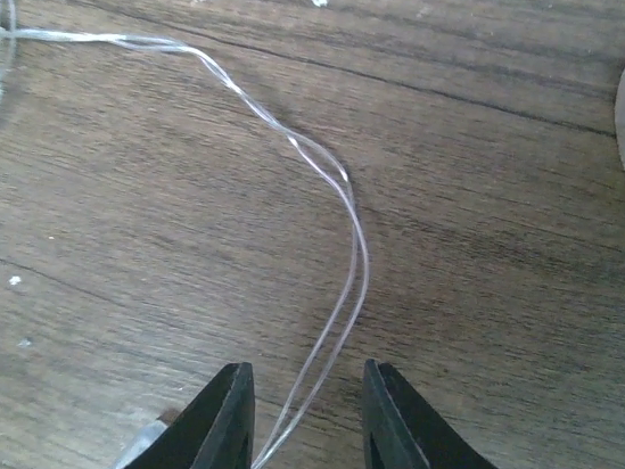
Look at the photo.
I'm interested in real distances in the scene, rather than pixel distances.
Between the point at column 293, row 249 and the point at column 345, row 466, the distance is 59 millimetres.
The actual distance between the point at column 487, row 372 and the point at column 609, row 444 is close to 34 millimetres.
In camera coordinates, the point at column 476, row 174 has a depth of 126 millimetres.
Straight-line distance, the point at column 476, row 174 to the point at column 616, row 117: 43 millimetres.
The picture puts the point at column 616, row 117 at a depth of 127 millimetres.
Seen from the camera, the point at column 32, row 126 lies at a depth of 136 millimetres.
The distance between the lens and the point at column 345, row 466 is 117 millimetres.
